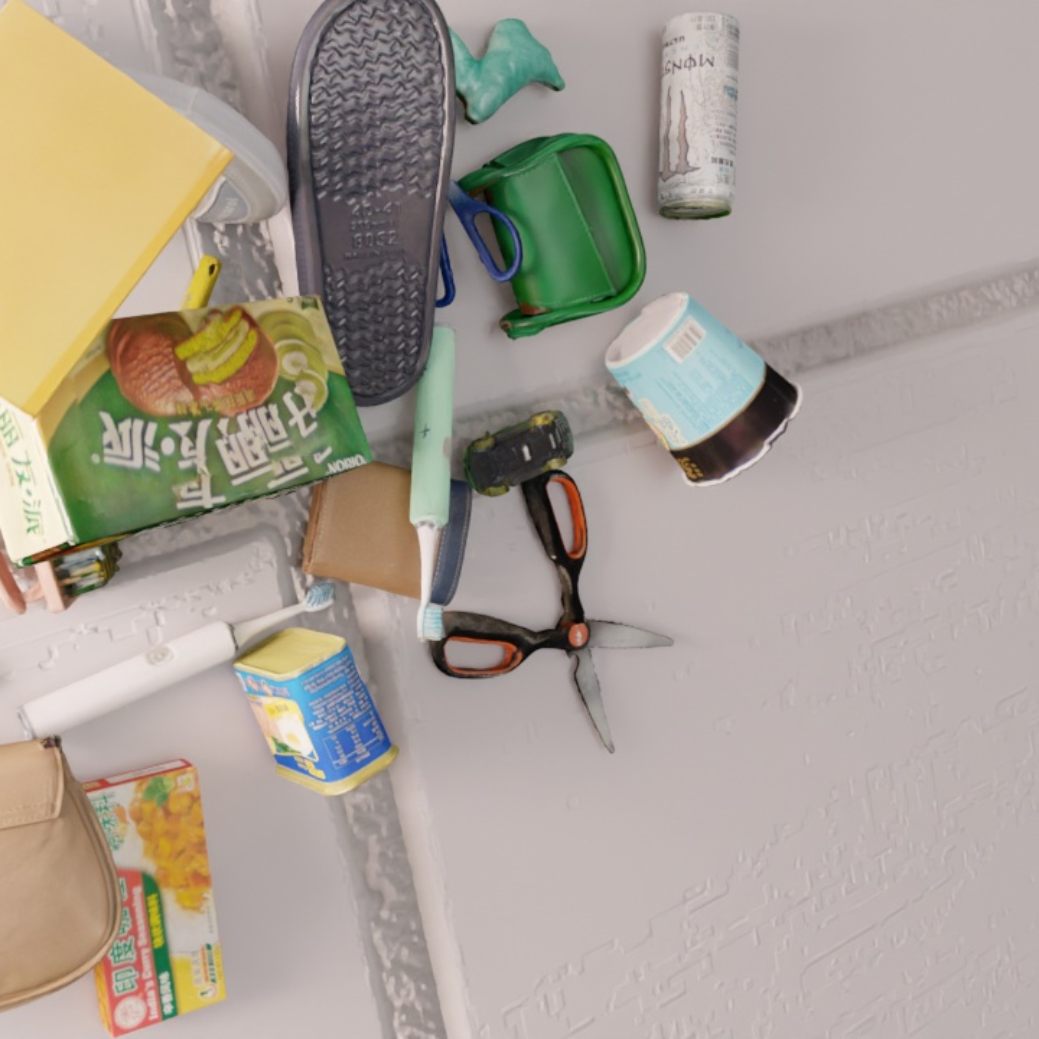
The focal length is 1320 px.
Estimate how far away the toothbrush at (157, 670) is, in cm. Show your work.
Edges: (22, 726), (334, 593)
Actual size parallel to the image plane ≈ 21.4 cm
Size in the image = √((334 - 22)² + (726 - 593)²) = 339 px
Distance = focal length · actual size / size in the image = 1320 · 21.4 / 339 = 83.3 cm
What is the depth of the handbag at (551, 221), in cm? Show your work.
Edges: (530, 138), (584, 318)
Actual size parallel to the image plane ≈ 13.4 cm
Size in the image = √((584 - 530)² + (318 - 138)²) = 188 px
Distance = focal length · actual size / size in the image = 1320 · 13.4 / 188 = 94.1 cm
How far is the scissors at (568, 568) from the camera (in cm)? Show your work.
Edges: (565, 472), (455, 677)
Actual size parallel to the image plane ≈ 17.3 cm
Size in the image = √((565 - 455)² + (677 - 472)²) = 233 px
Distance = focal length · actual size / size in the image = 1320 · 17.3 / 233 = 98.0 cm
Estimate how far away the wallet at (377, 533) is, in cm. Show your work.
Edges: (309, 511), (465, 546)
Actual size parallel to the image plane ≈ 10.9 cm
Size in the image = √((465 - 309)² + (546 - 511)²) = 160 px
Distance = focal length · actual size / size in the image = 1320 · 10.9 / 160 = 89.9 cm
